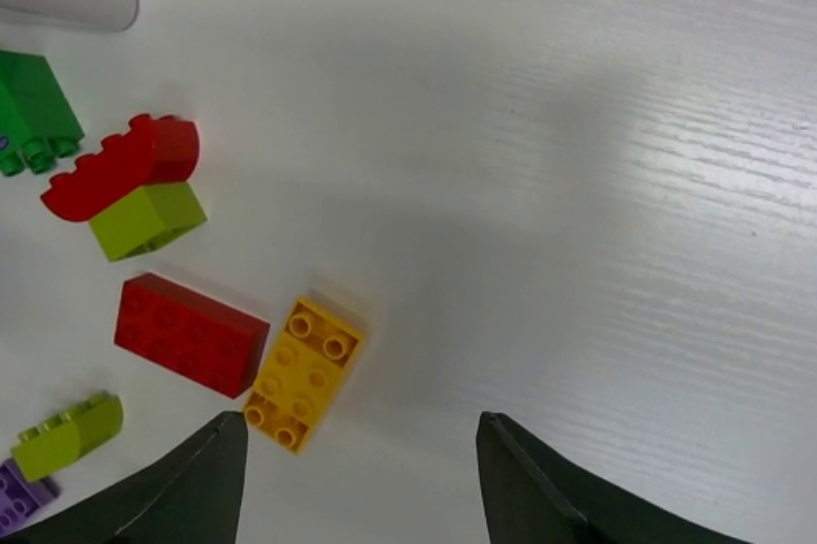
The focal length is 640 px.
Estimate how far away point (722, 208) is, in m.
0.21
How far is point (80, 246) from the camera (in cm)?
29.8
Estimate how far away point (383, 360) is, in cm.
26.7
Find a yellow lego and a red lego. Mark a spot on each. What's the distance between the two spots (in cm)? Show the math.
Yellow lego: at (303, 373), depth ≈ 25.8 cm
Red lego: at (188, 335), depth ≈ 27.0 cm
Gap in the image plane ≈ 5.2 cm
Depth gap = 27.0 - 25.8 = 1.2 cm
Total distance = √(gap in the image plane² + depth gap²) = √(5.2² + 1.2²) = 5.3 cm
